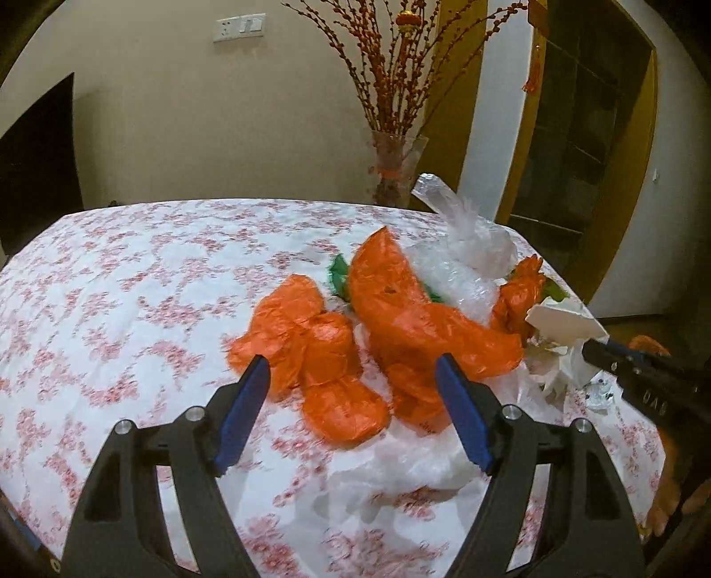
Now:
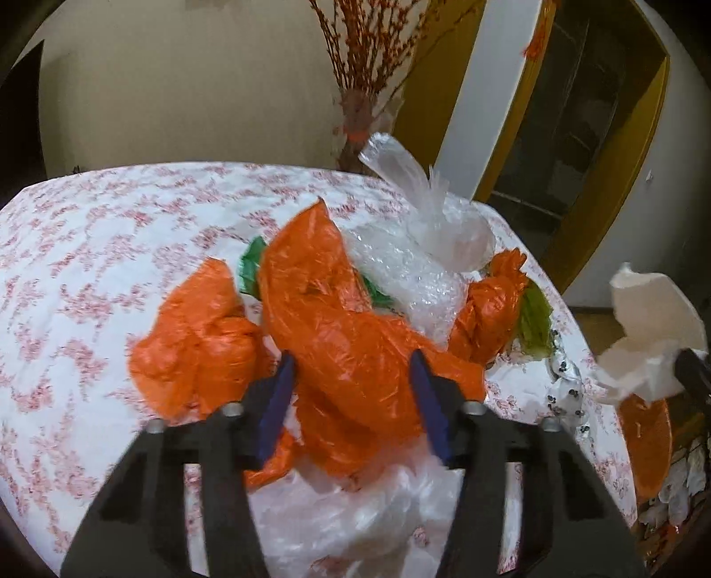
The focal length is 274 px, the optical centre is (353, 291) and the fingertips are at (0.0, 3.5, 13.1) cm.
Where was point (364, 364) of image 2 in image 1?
[437, 339]
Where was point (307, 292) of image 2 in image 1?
[386, 292]
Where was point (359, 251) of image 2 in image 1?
[418, 263]
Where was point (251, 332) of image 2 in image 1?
[346, 321]
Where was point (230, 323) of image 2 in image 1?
[330, 315]
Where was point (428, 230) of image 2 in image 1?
[465, 246]
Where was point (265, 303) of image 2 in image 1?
[354, 301]
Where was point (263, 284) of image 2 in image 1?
[354, 286]
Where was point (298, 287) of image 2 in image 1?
[379, 288]
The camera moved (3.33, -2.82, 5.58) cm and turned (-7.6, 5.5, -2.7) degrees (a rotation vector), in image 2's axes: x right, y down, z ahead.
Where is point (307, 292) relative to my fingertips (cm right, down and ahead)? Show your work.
In image 1: (386, 292)
Lens distortion: small
Without the rotation = (386, 292) rotated by (7.6, -5.5, 2.7) degrees = (360, 257)
Shift in x = 360 − 307 = 53 px
Pixels from centre = 360 − 353 = 7 px
Depth = (focal length × move right − pixels from centre × move ahead) ÷ shift = (274 × 3.33 − 7 × 5.58) ÷ 53 = (912.42 − 39.06) ÷ 53 = 873.36 ÷ 53 = 16.5 cm
Right of the camera = (x − centre x) × depth ÷ focal length = (307 − 353) × 16.5 ÷ 274 = -2.8 cm
Down from the camera = (y − centre y) × depth ÷ focal length = (292 − 291) × 16.5 ÷ 274 = 0.1 cm
Offset = (right, down, depth) − fingertips = (-2.8, 0.1, 16.5) − (0.0, 3.5, 13.1) = (-2.8, -3.4, 3.4) cm
Between the fingers? no
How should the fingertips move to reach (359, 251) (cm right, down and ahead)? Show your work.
In image 1: (418, 263)
Lens distortion: small
Without the rotation = (418, 263) rotated by (7.6, -5.5, 2.7) degrees = (394, 229)
Shift in x = 394 − 359 = 35 px
Pixels from centre = 394 − 353 = 41 px
Depth = (focal length × move right − pixels from centre × move ahead) ÷ shift = (274 × 3.33 − 41 × 5.58) ÷ 35 = (912.42 − 228.78) ÷ 35 = 683.64 ÷ 35 = 19.5 cm
Right of the camera = (x − centre x) × depth ÷ focal length = (359 − 353) × 19.5 ÷ 274 = 0.4 cm
Down from the camera = (y − centre y) × depth ÷ focal length = (251 − 291) × 19.5 ÷ 274 = -2.8 cm
Offset = (right, down, depth) − fingertips = (0.4, -2.8, 19.5) − (0.0, 3.5, 13.1) = (0.4, -6.3, 6.4) cm
Between the fingers? no
